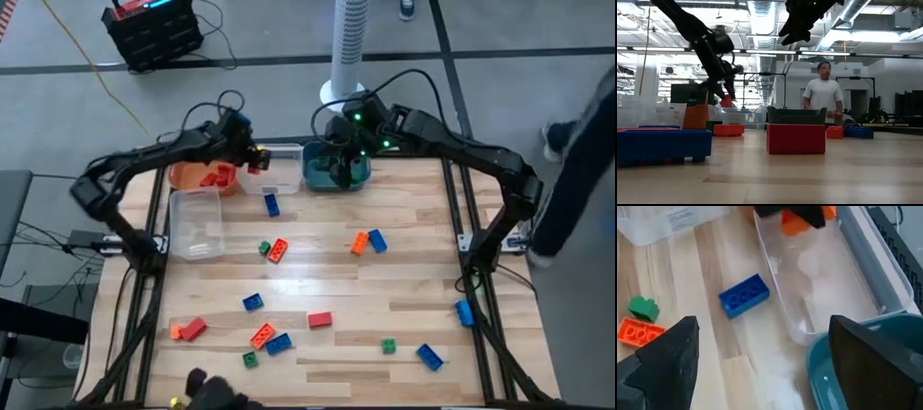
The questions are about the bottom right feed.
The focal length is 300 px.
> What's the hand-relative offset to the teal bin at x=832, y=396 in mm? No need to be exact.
107 millimeters to the right, 198 millimeters down, 184 millimeters forward.
